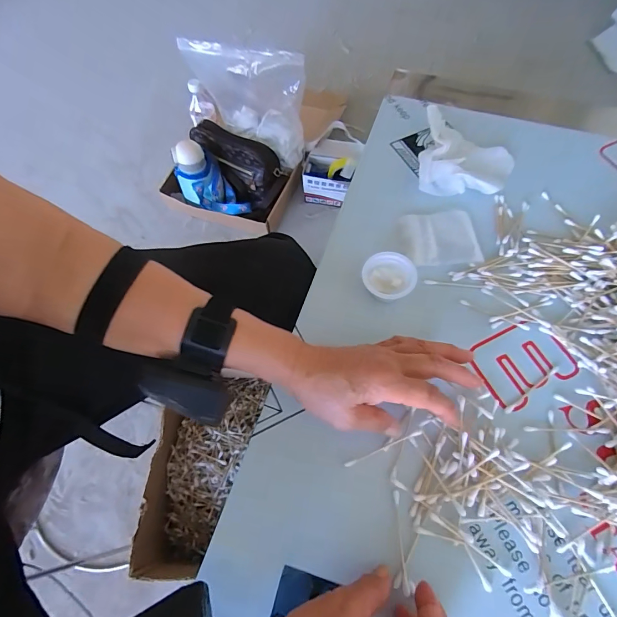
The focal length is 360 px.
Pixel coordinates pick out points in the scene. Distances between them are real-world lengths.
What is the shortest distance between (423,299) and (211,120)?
861 mm

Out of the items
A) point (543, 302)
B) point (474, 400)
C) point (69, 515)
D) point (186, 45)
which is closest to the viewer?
point (474, 400)

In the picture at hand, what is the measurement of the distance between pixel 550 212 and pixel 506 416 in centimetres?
25.1

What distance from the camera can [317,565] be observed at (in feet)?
0.95

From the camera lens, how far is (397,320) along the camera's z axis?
0.38 meters

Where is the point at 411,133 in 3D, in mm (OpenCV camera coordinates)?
(139, -236, 484)

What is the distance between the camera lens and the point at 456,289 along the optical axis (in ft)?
1.26

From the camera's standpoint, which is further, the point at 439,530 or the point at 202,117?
the point at 202,117

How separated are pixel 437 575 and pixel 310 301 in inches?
10.45

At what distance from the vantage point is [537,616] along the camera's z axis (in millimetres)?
263

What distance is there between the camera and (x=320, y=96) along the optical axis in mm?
1179

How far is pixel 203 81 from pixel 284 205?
35.3 centimetres

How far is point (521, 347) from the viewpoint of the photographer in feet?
1.16

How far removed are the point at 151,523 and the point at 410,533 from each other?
0.49 meters

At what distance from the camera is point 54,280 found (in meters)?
0.25

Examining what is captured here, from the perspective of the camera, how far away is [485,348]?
35.3 centimetres

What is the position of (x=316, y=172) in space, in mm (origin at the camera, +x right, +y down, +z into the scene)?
(24, -360, 953)

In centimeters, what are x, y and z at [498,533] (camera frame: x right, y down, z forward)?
(15.7, 18.6, 28.8)

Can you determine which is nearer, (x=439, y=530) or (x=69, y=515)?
(x=439, y=530)

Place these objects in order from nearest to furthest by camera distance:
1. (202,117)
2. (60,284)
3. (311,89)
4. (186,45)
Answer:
(60,284) → (186,45) → (202,117) → (311,89)

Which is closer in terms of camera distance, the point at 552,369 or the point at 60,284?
the point at 60,284

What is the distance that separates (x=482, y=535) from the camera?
28.8 cm

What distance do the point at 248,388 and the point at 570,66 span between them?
156.0 cm
